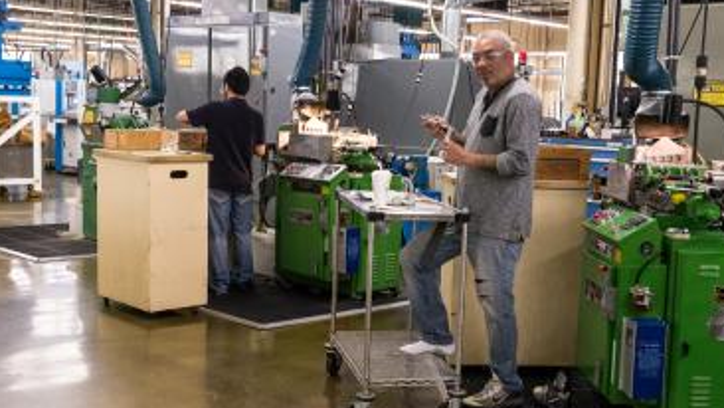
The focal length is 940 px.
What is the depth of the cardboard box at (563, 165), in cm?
426.2
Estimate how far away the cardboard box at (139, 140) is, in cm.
547.3
